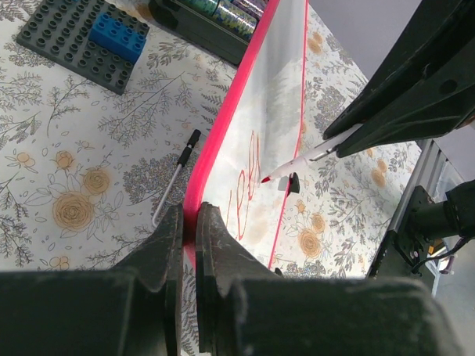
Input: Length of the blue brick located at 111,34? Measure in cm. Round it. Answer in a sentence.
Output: I'd say 6 centimetres.
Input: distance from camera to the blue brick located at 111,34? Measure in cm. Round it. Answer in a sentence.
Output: It's roughly 40 centimetres from the lens.
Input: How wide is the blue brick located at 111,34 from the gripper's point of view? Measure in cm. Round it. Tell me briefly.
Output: 4 centimetres or so.
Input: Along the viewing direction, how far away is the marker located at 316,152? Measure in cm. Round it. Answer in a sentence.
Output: The marker located at 316,152 sits about 24 centimetres away.
